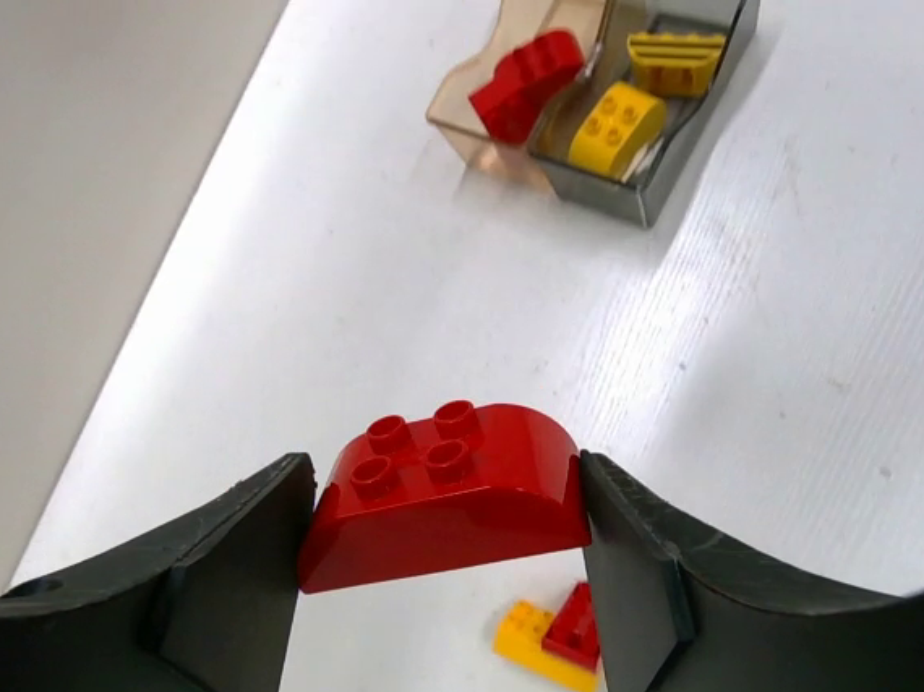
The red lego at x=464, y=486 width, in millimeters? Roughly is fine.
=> 35 mm
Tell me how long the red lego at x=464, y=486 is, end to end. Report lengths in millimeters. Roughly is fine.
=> 56 mm
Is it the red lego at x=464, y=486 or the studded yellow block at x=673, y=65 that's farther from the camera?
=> The studded yellow block
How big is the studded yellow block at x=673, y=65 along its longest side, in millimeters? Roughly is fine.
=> 51 mm
